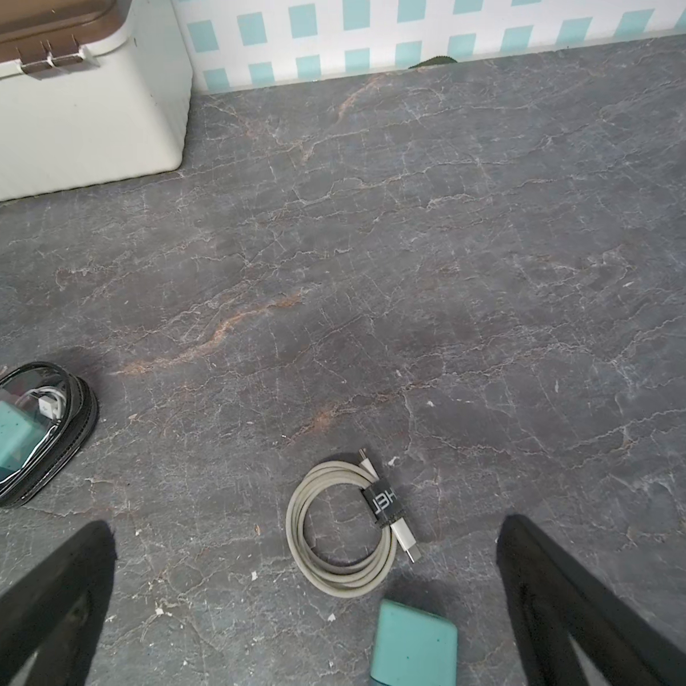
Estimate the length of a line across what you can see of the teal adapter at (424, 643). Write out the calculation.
Physical size ≈ 4.3 cm
Opposite edges: (374, 642), (457, 644)
Size in pixels = √((457 − 374)² + (644 − 642)²) = 83 px
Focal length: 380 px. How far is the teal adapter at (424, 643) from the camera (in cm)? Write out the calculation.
Depth = focal length × physical size ÷ size in pixels = 380 × 4.3 ÷ 83 = 19.7 cm
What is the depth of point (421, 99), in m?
0.41
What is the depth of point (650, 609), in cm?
21.2
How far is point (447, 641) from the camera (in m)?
0.20
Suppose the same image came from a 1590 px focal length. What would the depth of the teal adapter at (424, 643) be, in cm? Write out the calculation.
Depth = focal length × physical size ÷ size in pixels = 1590 × 4.3 ÷ 83 = 82.4 cm
